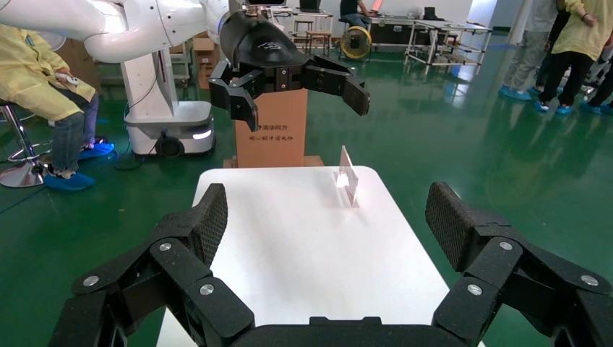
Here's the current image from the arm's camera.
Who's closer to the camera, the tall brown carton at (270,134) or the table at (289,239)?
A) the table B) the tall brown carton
A
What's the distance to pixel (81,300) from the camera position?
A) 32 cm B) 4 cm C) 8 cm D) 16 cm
C
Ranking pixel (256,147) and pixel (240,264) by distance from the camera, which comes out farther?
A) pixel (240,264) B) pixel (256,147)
B
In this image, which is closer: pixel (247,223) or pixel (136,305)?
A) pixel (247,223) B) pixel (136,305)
B
